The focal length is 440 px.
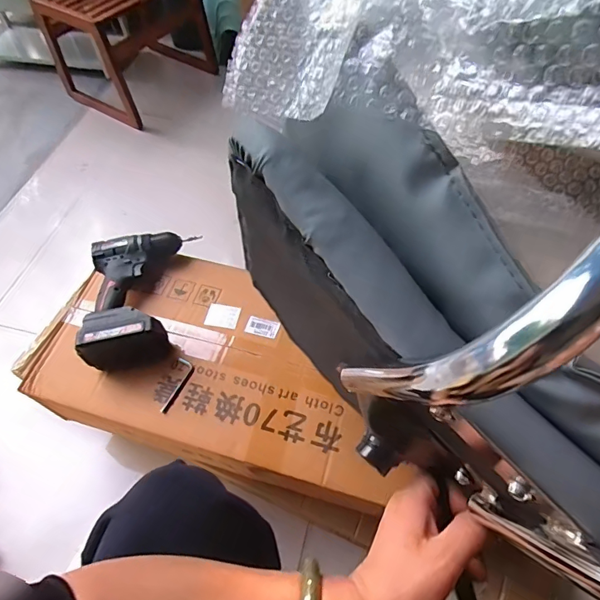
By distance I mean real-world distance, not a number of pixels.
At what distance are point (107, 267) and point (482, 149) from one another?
61.5 cm

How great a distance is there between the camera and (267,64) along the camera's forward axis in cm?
24.4

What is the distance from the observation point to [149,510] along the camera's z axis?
374 mm

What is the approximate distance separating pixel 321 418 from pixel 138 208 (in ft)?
3.586

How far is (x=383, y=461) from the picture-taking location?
0.340 m

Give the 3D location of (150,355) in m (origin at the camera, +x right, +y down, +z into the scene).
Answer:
(-0.221, 0.082, 0.657)

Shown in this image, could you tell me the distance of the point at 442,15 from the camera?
177mm

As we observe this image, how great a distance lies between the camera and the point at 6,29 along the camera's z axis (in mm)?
1781

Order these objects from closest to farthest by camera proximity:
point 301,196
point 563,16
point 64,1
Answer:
point 563,16
point 301,196
point 64,1

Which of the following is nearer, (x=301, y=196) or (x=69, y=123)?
(x=301, y=196)

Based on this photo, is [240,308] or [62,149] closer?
[240,308]

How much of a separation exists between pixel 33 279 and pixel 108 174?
46.6 centimetres

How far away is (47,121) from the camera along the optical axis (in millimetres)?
1395

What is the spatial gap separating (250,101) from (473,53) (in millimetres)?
127

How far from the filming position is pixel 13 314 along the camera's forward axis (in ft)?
3.633

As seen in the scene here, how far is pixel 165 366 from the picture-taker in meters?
0.663

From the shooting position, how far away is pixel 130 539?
35.7 cm

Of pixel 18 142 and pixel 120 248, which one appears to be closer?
pixel 120 248

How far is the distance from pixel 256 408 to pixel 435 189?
474mm

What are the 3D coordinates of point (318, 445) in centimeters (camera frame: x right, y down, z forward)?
(2.5, 19.5, 59.3)

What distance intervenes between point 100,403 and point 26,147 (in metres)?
1.075

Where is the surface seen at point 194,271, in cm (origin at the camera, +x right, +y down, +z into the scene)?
(-17.7, -4.8, 74.9)

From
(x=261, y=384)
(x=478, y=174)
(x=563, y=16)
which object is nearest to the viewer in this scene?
(x=563, y=16)
